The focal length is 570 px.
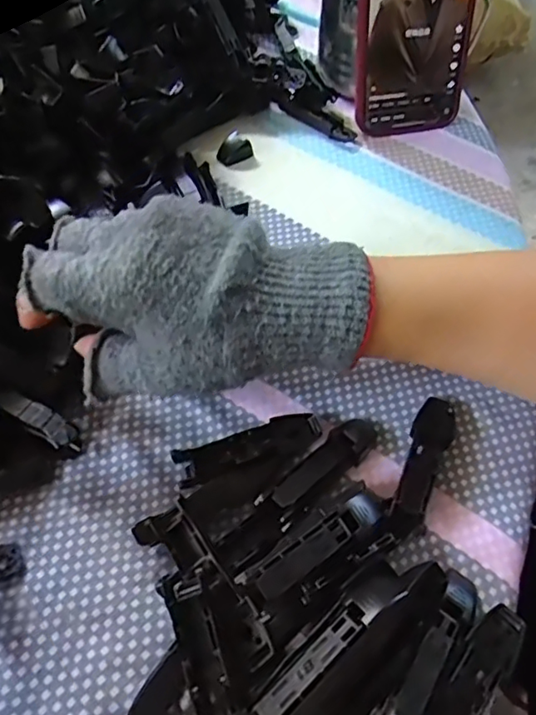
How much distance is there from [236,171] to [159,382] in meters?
0.198

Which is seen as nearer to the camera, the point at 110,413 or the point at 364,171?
the point at 110,413

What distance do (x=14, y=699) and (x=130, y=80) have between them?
0.319 metres

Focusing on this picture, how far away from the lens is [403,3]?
0.348 metres

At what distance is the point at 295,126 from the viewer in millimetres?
409

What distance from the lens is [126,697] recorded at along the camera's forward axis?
0.227 m

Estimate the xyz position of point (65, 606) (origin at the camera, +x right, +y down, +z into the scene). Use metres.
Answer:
(-0.083, 0.102, 0.246)

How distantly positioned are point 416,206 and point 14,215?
0.782 ft

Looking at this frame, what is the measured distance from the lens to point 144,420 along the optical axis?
0.289 meters

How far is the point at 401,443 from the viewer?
281 millimetres

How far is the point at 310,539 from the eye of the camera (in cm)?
22.8

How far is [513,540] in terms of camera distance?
25.8 cm

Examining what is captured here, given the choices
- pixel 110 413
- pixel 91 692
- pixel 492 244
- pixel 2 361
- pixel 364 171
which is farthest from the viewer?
pixel 364 171

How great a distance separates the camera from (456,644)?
0.225 metres

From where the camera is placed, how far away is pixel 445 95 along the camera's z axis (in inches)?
15.55

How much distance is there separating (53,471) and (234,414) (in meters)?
0.088

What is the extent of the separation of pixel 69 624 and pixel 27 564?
32 millimetres

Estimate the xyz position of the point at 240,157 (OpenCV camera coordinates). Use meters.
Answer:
(-0.018, -0.139, 0.391)

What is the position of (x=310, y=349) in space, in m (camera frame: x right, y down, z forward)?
(0.018, -0.004, 0.243)

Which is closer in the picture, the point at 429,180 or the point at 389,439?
the point at 389,439

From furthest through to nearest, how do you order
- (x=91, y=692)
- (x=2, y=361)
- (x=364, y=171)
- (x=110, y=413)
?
(x=364, y=171)
(x=110, y=413)
(x=2, y=361)
(x=91, y=692)

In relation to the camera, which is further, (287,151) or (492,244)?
(287,151)

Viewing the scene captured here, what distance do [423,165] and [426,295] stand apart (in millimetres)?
176
